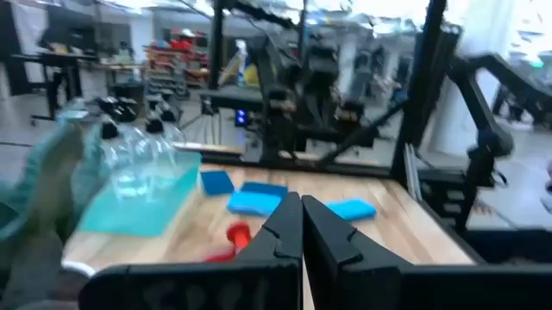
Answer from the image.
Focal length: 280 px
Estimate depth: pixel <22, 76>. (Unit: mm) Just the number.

3278

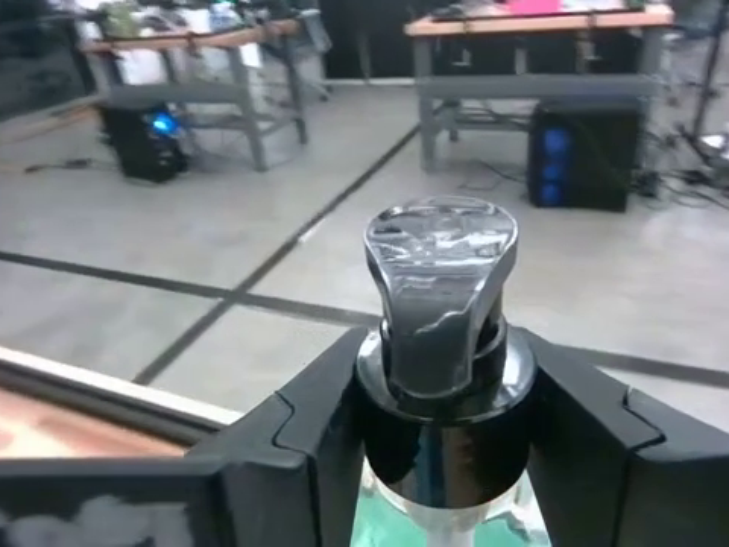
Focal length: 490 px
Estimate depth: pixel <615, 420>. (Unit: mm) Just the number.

63

